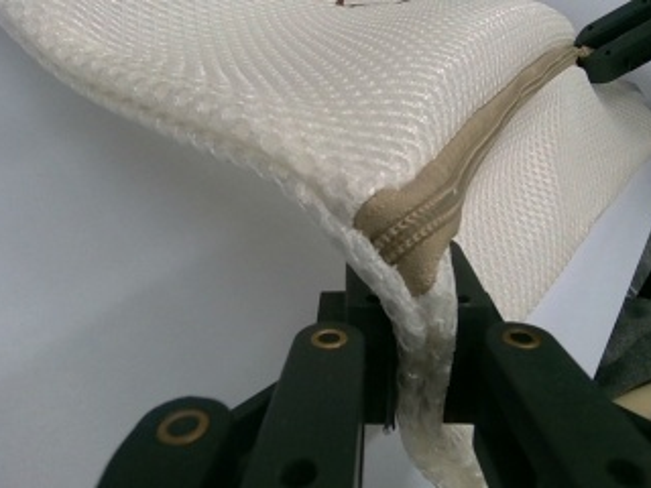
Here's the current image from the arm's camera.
### What's the distance from my viewpoint to the point at (281, 277)?
Around 11.3 cm

### At what distance from the camera does the point at (125, 391) appear?
Around 10.1 cm

### distance from camera to the point at (37, 155)?
Around 12.0 cm

### Depth of the point at (212, 291) from the viewer?
Around 11.9 cm

### I need to know if the point at (208, 216) is closer than 20 cm to the camera. (Y/N)
Y

### Given 5 cm, is the point at (62, 104) nearer the camera than that? (Y/N)
N

### Estimate how far from the lens the point at (190, 342) is.
Around 11.1 cm

